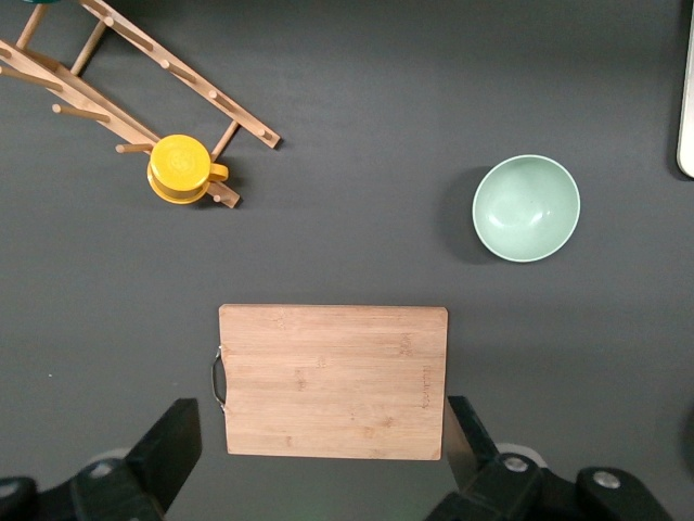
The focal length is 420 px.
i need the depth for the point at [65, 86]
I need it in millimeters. Looks like 496 mm.
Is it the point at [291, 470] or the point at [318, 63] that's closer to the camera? The point at [318, 63] is closest.
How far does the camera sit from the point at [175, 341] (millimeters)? 639 mm or so.
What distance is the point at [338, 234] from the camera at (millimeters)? 602 mm or so.
